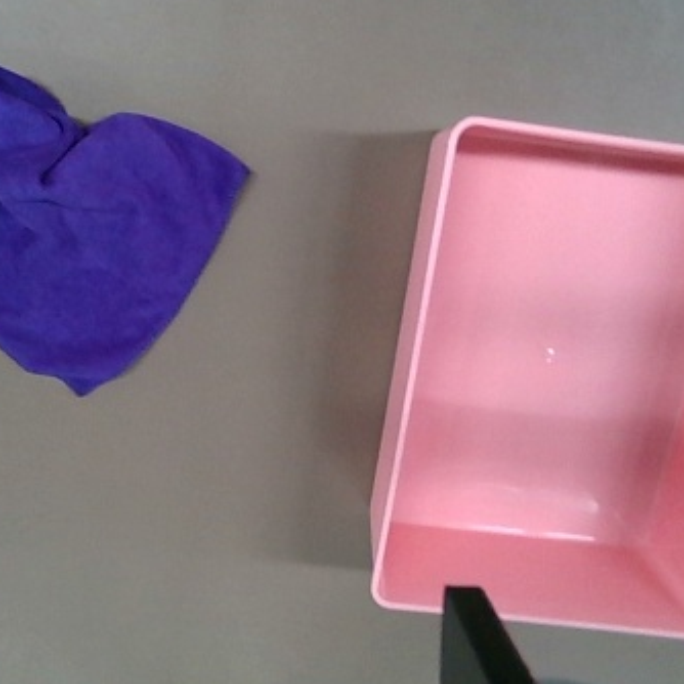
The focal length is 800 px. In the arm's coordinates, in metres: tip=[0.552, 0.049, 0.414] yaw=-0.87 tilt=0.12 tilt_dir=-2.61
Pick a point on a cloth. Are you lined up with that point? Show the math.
Cloth: pixel (70, 236)
Where the gripper would land: (259, 261)
Error right in the picture ~ -0.133 m
Error up in the picture ~ 0.021 m
Picture right, in the arm's axes = (cos(yaw), sin(yaw)) = (cos(-0.87), sin(-0.87)) = (0.645, -0.764)
Picture up, in the arm's axes = (-sin(yaw), cos(yaw)) = (0.764, 0.645)
Move = error right * picture right + error up * picture up = -0.133 * (0.645, -0.764) + 0.021 * (0.764, 0.645) = (-0.070, 0.115) m
Goal = tip + move = (0.552, 0.049) + (-0.070, 0.115) = (0.482, 0.164) m
Length of the move = sqrt((-0.070)**2 + 0.115**2) = 0.135 m
Lined up (within 0.02 m)? 0.135 >= 0.02, so no
